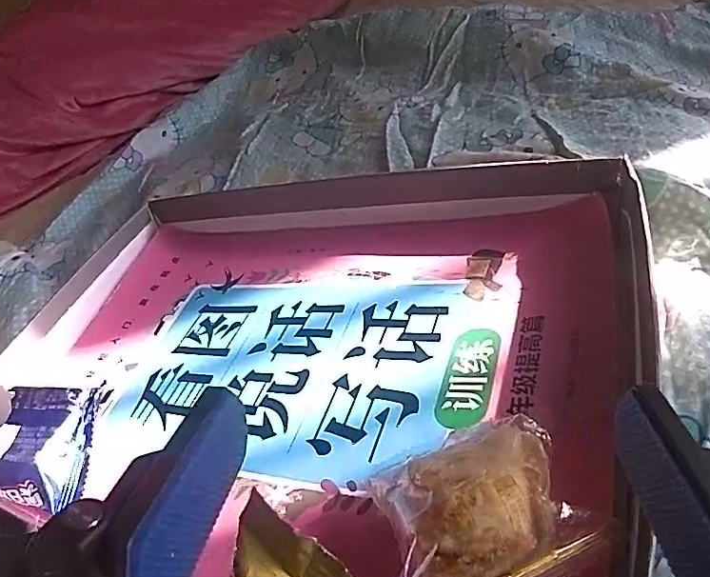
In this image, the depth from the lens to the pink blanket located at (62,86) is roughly 64.7 centimetres.
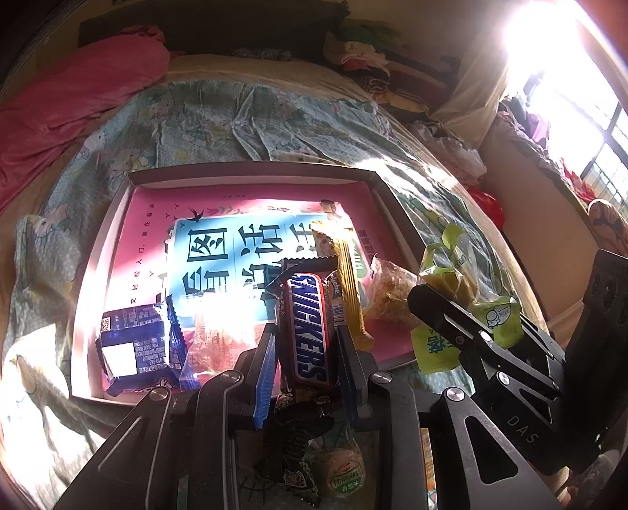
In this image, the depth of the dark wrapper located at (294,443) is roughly 10.9 centimetres.
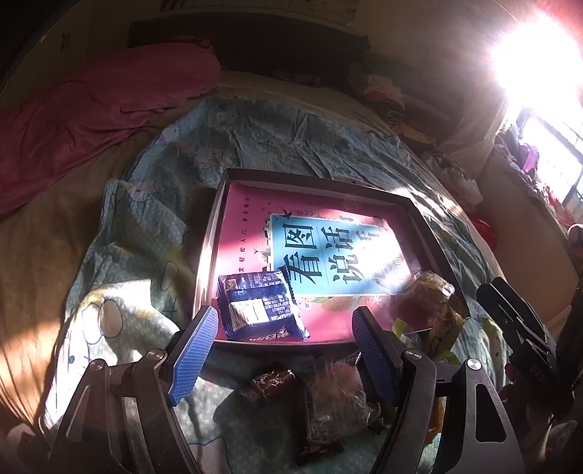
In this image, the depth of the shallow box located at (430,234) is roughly 29.3 centimetres.
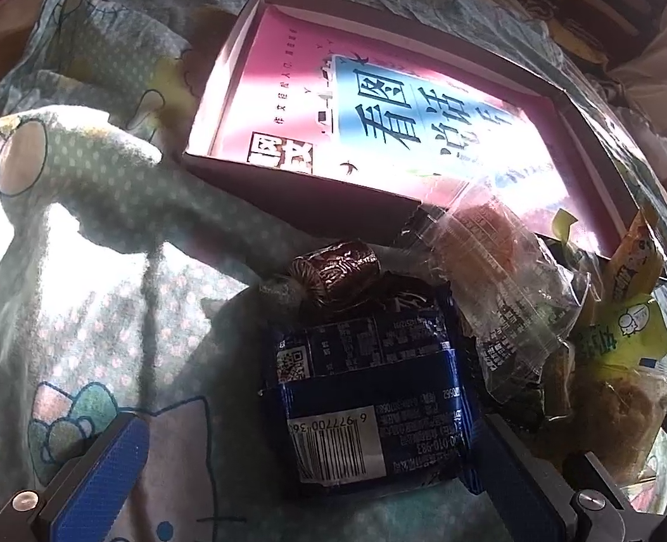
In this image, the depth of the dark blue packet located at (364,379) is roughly 11.2 centimetres.
